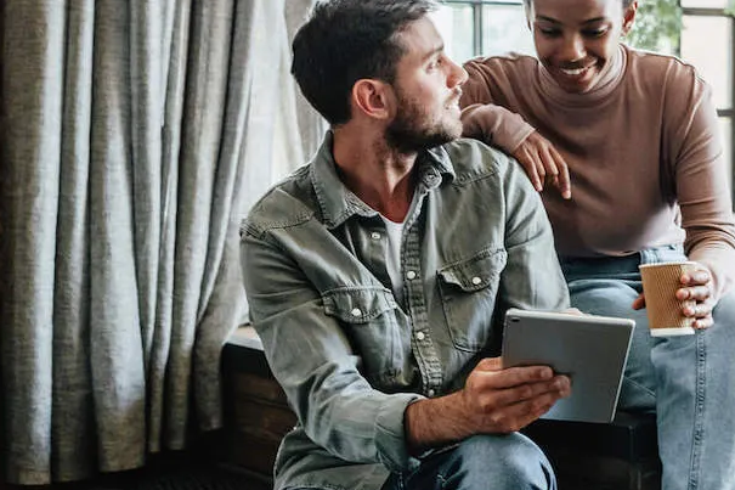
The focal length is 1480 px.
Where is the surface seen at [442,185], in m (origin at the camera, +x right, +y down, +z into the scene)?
(0.12, -0.09, 2.27)

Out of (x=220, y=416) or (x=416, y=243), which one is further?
(x=220, y=416)

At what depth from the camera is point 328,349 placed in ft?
6.96

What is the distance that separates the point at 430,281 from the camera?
7.31 ft

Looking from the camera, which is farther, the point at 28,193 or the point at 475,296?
the point at 28,193

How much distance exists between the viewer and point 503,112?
96.3 inches

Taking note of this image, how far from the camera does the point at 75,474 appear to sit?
9.66ft

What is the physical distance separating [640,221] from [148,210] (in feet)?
3.32

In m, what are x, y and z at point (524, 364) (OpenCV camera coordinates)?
(0.20, 0.15, 1.91)

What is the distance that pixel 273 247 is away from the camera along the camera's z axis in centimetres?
218

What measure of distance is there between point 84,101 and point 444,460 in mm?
1155

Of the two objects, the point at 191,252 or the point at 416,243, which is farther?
the point at 191,252

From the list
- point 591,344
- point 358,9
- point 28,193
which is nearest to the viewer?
point 591,344

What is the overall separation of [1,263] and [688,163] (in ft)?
4.83

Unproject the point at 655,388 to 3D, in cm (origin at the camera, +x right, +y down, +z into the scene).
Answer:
(45, 23, 231)

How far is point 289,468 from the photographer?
2.22m

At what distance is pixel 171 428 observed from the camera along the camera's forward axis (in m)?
3.04

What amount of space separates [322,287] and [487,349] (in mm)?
295

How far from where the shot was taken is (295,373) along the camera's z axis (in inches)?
83.6

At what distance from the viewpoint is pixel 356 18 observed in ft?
7.18

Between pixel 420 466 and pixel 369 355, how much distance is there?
18 cm

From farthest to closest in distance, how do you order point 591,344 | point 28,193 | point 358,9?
point 28,193 → point 358,9 → point 591,344

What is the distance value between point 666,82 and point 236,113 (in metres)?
0.98
